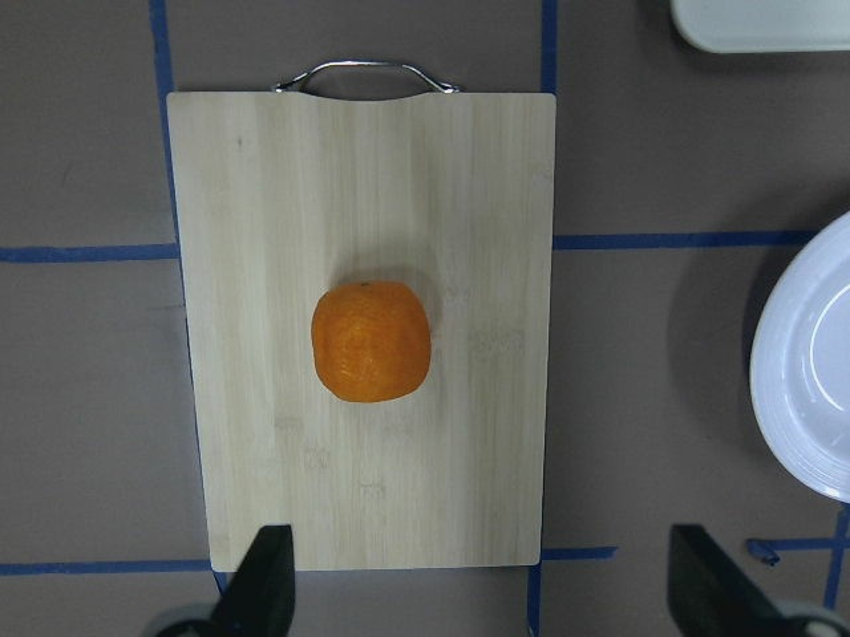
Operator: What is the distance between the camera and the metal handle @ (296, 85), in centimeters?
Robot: 38.5 centimeters, roughly.
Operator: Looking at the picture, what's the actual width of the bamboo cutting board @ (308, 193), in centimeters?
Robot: My estimate is 23.7 centimeters.
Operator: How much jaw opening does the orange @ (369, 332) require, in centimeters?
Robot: Best guess: 6.8 centimeters.
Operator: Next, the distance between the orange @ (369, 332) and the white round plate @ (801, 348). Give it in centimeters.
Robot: Around 29.7 centimeters.
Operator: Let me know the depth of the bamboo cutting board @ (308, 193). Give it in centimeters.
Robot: The camera is 38.9 centimeters from the bamboo cutting board @ (308, 193).
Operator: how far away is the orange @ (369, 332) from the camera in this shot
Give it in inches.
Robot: 13.5 inches, roughly.
